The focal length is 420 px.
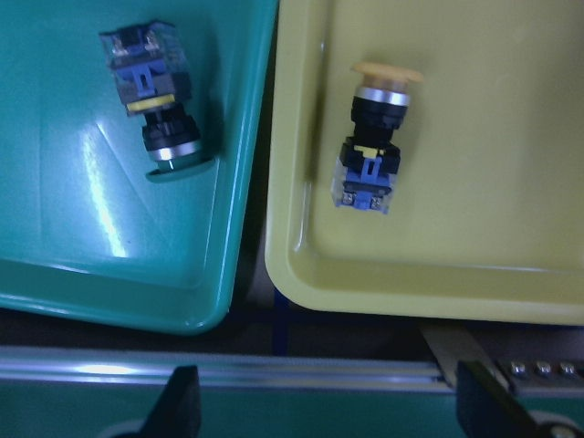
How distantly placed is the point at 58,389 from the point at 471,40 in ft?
0.969

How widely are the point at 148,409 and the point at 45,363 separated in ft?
0.206

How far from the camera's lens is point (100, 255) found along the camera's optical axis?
27.3 centimetres

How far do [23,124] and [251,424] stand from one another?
0.217m

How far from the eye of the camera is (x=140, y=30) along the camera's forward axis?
7.93 inches

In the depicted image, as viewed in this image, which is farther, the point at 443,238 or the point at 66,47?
the point at 443,238

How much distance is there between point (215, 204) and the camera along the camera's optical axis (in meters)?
0.259

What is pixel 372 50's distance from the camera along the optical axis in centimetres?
23.7

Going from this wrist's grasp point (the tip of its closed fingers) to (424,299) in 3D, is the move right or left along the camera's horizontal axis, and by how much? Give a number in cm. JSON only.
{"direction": "right", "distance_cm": 6.7}

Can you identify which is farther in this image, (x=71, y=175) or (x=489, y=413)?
(x=71, y=175)

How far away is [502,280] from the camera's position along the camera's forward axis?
27.1cm

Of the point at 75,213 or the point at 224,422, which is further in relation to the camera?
the point at 75,213

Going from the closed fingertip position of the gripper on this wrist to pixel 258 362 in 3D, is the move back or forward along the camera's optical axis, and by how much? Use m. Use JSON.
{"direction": "forward", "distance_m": 0.084}

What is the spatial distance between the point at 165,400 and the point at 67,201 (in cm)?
18.6

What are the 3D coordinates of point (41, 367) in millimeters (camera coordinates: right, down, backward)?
(-138, 81, -231)

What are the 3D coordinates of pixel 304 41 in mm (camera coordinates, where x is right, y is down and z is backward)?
(5, -87, -209)

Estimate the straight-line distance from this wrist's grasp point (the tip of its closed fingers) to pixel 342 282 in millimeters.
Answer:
102

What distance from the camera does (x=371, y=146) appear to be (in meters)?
0.220

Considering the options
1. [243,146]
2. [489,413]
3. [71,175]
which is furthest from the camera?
[71,175]

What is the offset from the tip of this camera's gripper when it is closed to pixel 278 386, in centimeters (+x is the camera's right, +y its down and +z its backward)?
(-2.0, 3.2, -6.8)

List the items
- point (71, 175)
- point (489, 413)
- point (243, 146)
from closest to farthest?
point (489, 413) < point (243, 146) < point (71, 175)

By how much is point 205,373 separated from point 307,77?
169mm

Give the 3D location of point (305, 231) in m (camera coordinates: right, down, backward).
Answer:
(0.007, 0.008, -0.267)

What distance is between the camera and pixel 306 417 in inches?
9.19

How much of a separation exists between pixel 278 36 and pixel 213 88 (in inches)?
2.09

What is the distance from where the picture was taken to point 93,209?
26.4cm

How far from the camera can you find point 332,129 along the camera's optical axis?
250 mm
